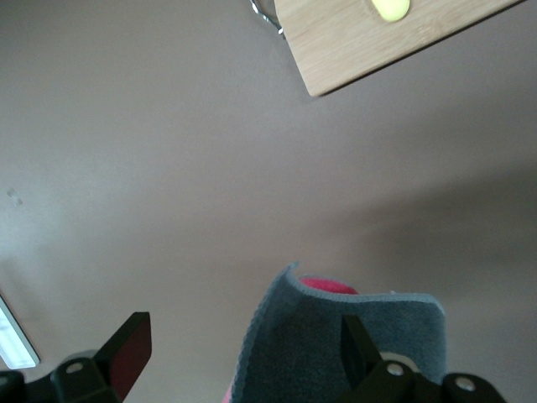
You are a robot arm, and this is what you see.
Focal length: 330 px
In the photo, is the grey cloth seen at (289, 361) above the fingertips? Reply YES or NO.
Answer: NO
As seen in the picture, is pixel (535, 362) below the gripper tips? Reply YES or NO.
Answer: YES
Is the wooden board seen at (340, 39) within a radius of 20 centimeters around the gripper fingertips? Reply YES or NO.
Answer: NO
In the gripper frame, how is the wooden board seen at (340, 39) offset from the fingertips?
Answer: right by 7.1 centimeters, up by 18.5 centimeters and forward by 13.3 centimeters
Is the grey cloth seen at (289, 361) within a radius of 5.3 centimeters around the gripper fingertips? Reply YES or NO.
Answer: YES
